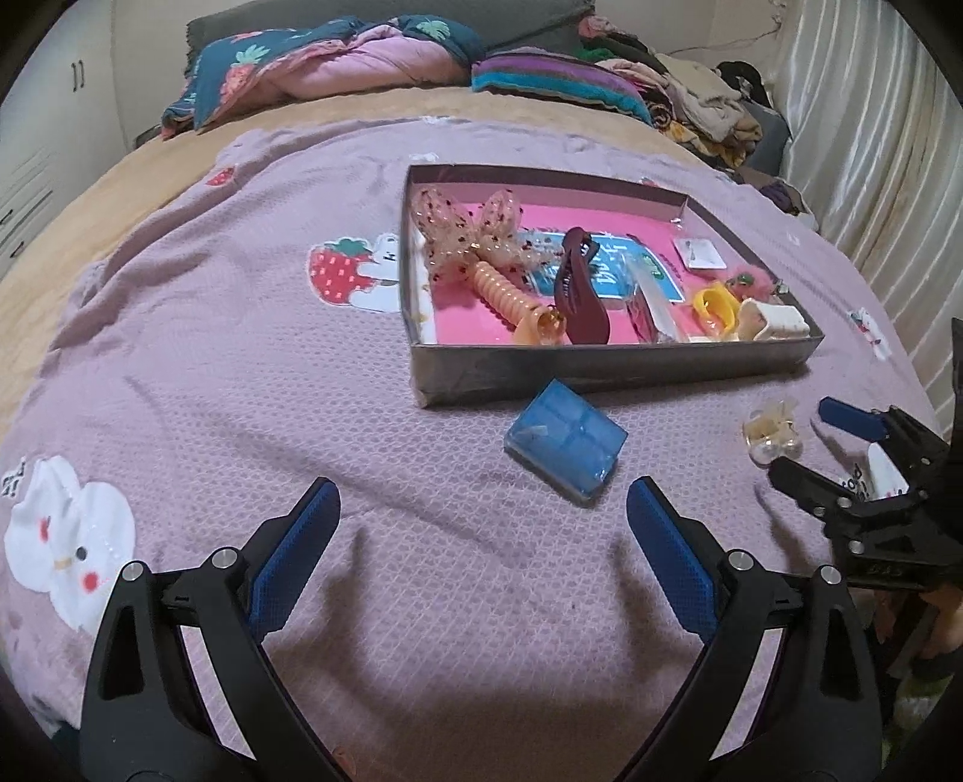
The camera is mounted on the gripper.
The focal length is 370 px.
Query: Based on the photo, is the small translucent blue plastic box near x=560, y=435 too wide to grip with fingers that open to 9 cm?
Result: no
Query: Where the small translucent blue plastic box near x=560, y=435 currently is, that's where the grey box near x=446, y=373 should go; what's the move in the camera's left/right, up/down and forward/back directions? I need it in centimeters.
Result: right: 4.5 cm, down: 2.5 cm and back: 1.2 cm
